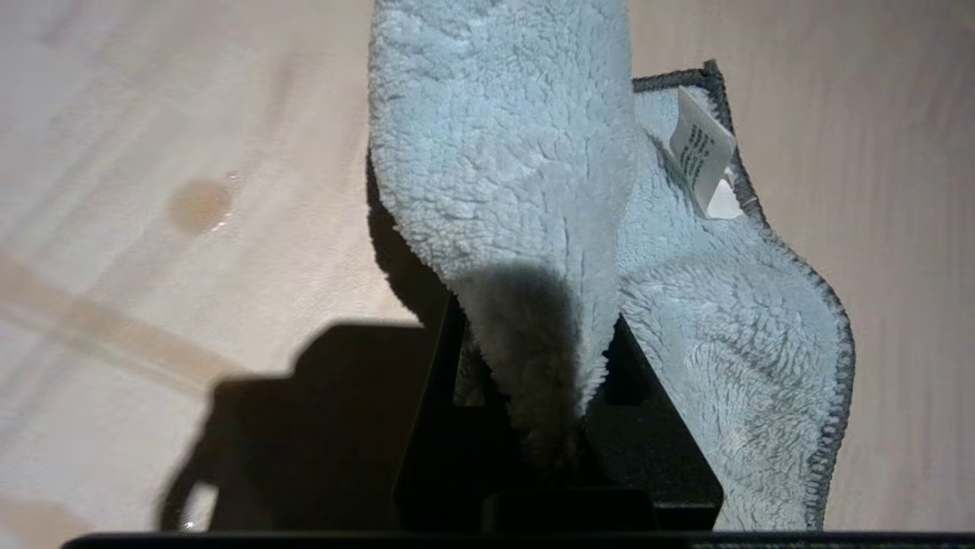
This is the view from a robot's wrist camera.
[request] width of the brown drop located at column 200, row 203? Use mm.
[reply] Just about 15 mm.
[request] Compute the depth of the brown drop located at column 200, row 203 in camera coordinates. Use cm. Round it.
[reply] About 12 cm.
